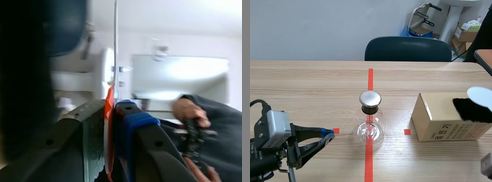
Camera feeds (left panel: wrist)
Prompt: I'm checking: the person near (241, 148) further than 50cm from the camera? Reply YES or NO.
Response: YES

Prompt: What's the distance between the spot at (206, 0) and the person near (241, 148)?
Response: 139cm

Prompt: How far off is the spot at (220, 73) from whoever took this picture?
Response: 280cm

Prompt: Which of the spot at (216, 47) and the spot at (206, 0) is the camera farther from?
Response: the spot at (216, 47)

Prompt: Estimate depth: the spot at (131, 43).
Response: 272cm

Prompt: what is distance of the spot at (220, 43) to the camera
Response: 264cm

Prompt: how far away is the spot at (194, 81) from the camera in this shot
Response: 283cm

